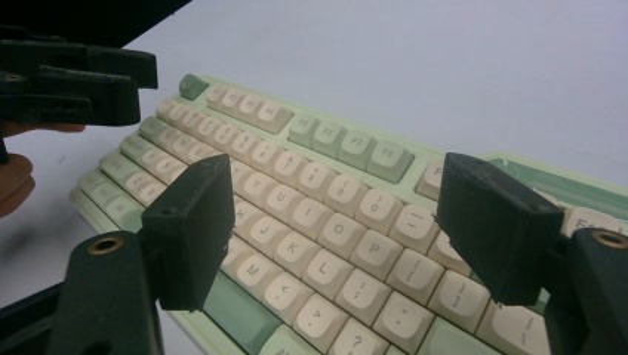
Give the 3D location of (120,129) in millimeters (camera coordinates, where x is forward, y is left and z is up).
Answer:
(309, 186, 46)

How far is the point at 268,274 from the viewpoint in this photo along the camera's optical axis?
0.147 metres

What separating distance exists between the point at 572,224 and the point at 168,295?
0.453 ft

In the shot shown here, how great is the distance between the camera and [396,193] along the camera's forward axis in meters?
0.159

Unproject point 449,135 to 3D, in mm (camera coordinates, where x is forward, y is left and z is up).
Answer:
(209, -89, 27)

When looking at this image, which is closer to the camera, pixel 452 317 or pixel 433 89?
pixel 452 317

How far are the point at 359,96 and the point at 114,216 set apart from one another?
190mm

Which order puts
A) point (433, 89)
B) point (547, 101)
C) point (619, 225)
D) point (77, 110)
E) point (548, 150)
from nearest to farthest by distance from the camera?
point (619, 225), point (77, 110), point (548, 150), point (547, 101), point (433, 89)

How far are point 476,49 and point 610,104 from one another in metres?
0.098

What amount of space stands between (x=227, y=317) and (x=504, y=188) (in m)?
0.123

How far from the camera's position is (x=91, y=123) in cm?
15.9

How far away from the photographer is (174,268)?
0.228ft

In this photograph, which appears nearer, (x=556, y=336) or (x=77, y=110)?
(x=556, y=336)

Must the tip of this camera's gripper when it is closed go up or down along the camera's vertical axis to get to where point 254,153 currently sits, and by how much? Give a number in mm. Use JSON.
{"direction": "up", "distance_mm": 21}

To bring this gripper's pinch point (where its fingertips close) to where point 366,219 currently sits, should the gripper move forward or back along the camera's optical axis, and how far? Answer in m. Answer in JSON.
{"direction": "forward", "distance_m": 0.038}

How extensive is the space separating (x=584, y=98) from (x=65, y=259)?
36.0 cm

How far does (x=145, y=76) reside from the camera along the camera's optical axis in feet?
0.692

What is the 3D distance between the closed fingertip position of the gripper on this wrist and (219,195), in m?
0.042

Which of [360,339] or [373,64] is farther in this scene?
[373,64]

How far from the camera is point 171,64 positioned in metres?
0.369

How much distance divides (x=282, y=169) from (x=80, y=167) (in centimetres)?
21.9

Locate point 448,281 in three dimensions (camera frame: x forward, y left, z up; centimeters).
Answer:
(12.5, -5.2, -4.1)

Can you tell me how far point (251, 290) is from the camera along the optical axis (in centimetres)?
14.6

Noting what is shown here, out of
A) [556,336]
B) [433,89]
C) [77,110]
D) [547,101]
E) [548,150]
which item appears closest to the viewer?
[556,336]

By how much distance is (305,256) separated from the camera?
14.8 cm

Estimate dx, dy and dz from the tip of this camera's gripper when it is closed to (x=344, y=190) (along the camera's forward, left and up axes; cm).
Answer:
(4.7, -0.6, 0.0)

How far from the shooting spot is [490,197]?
2.93 inches
